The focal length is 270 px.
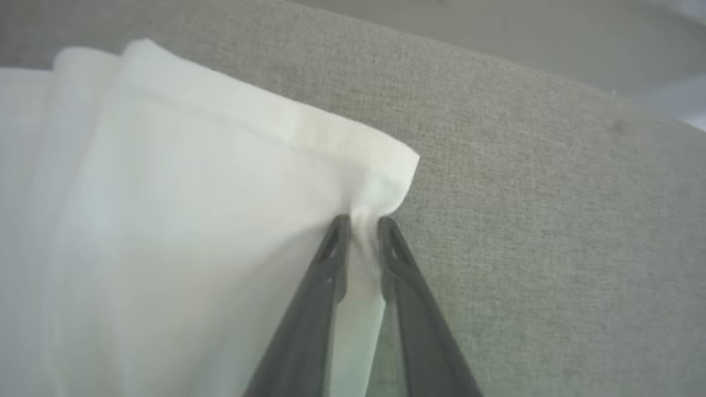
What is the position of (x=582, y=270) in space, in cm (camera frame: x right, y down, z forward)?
(9.6, 3.0, 11.3)

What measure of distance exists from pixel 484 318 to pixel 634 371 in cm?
7.6

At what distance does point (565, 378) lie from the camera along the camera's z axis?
0.103 meters

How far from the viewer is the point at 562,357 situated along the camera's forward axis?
103 mm

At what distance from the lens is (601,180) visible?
0.120m

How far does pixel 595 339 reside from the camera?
10.6 centimetres

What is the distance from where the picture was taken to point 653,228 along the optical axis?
11.8 centimetres

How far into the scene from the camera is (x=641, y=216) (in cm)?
11.7

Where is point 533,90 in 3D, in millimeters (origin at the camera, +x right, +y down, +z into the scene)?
(85, -52, 128)

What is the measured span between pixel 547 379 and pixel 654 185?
0.103 m

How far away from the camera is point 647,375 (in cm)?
11.1

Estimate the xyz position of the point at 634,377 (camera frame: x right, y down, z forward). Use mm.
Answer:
(120, 77, 109)

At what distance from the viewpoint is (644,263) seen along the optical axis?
114 millimetres

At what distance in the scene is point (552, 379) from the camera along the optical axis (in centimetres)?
10.2
